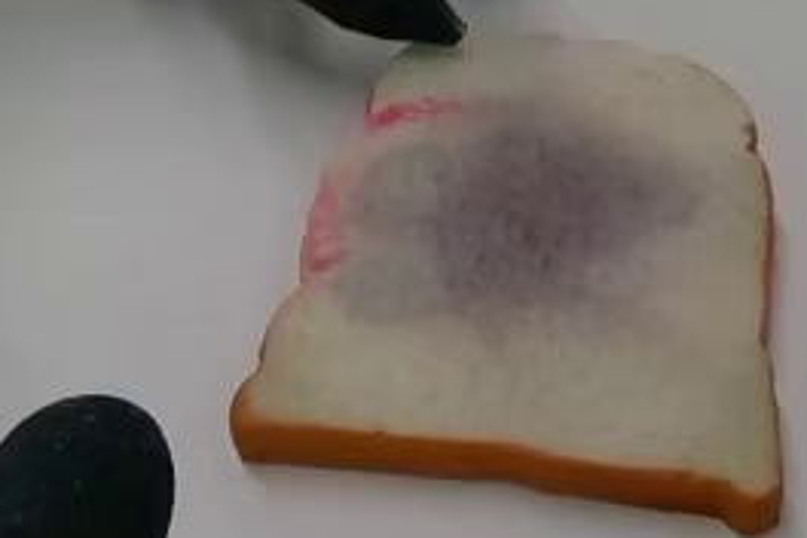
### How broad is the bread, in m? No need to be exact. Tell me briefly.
About 0.11 metres, judging by the image.

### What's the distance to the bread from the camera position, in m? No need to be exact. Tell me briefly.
0.26 metres.

